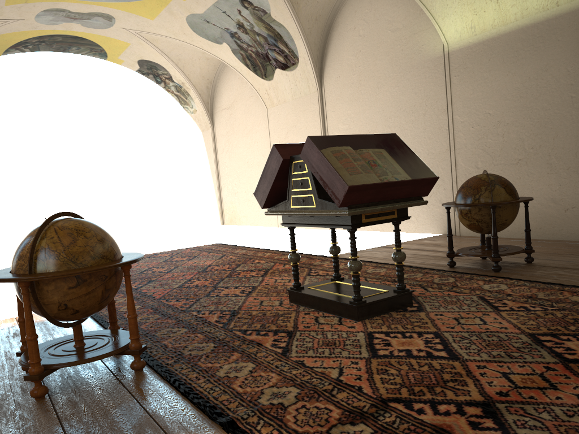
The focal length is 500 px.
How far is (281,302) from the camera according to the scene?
6.31m

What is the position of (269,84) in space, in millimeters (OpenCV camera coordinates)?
(-669, -4751, 16700)

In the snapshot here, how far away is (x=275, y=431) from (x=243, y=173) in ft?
56.5

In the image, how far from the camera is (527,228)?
24.3 feet

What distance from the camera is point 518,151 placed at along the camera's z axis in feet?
32.2

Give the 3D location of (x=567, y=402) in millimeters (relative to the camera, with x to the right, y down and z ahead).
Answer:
(1691, 1067, 3045)

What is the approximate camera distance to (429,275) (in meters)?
7.11

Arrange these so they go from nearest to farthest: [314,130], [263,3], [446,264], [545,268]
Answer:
[545,268] → [446,264] → [263,3] → [314,130]

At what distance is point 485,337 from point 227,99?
17.5 m

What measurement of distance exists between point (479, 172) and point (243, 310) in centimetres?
679

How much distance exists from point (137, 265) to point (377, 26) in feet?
27.3

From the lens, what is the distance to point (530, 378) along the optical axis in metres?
3.44

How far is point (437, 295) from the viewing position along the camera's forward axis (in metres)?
5.93

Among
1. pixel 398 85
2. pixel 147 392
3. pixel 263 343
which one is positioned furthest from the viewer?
pixel 398 85

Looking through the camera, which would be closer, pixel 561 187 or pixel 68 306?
pixel 68 306

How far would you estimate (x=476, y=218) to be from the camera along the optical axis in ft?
23.7

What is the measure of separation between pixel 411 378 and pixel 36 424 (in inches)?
105

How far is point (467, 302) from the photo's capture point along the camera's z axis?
217 inches

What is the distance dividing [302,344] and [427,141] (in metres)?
8.44

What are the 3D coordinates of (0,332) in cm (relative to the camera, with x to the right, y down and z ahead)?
(-360, 132, 625)

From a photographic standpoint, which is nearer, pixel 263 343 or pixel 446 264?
pixel 263 343

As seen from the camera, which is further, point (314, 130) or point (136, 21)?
point (136, 21)

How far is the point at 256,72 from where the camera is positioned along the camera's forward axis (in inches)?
659
